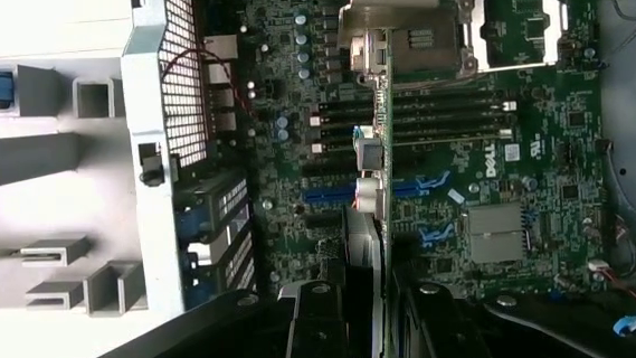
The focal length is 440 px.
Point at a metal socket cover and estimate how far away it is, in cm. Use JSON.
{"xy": [551, 21], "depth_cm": 29.6}
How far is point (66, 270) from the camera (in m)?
0.363
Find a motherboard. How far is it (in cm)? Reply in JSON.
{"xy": [521, 137], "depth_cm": 35.0}
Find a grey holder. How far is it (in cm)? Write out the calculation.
Location: (51, 159)
Endpoints: (29, 135), (33, 178)
Apparent span = sqrt((33 - 29)^2 + (178 - 135)^2) = 43 px
True span: about 3.1 cm
Distance from the camera = focal length * true span / apparent span = 440 * 3.1 / 43 = 31.7 cm
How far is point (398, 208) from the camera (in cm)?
35.1
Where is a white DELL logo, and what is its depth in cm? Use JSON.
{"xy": [491, 161], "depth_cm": 35.0}
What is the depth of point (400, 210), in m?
0.352
